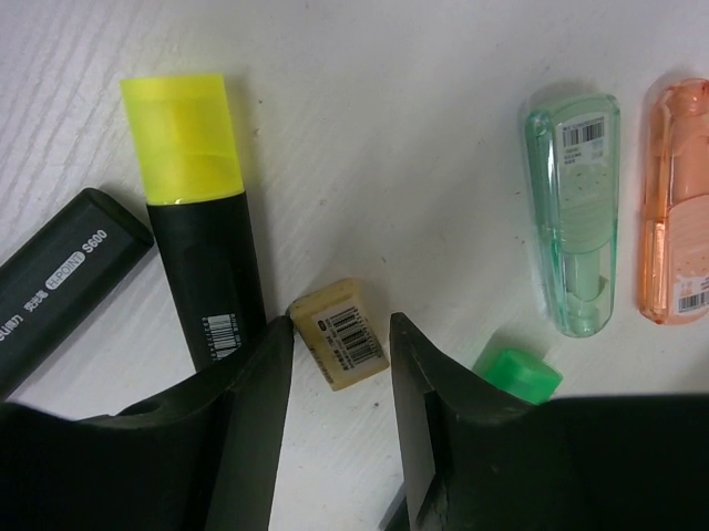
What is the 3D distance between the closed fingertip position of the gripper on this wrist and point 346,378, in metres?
0.019

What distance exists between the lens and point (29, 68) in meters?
0.115

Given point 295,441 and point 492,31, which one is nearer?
point 492,31

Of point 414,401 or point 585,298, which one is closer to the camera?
point 414,401

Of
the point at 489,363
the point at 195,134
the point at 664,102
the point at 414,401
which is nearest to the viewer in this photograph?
the point at 414,401

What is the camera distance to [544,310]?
163 mm

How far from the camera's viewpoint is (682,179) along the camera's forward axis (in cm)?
14.1

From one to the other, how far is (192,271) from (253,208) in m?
0.027

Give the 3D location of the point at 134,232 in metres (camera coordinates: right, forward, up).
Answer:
(-0.064, 0.125, 0.010)

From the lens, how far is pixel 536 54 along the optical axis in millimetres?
131

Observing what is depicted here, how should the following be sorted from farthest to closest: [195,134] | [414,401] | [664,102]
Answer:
[664,102], [195,134], [414,401]

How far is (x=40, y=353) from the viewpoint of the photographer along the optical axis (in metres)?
0.131

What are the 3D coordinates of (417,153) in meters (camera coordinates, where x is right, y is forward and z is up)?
(0.019, 0.137, 0.036)

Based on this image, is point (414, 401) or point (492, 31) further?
point (492, 31)

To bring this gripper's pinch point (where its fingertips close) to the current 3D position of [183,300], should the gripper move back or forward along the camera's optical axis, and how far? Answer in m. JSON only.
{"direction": "back", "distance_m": 0.019}

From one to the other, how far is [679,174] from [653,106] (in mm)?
24

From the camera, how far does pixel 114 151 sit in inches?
4.91

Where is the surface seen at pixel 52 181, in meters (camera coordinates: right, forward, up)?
(-0.088, 0.125, 0.025)

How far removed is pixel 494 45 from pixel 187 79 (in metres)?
0.088

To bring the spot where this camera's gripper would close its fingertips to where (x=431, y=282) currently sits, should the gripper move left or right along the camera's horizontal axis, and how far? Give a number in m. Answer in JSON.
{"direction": "right", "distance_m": 0.031}

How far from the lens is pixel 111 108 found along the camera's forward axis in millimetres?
121

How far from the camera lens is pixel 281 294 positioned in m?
0.147

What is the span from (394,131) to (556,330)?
98mm

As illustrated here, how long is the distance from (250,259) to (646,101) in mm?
136

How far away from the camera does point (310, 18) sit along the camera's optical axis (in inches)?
4.71

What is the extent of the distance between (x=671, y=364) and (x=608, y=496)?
0.632 ft

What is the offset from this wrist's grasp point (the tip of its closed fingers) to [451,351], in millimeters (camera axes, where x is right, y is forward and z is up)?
(41, 15, -12)
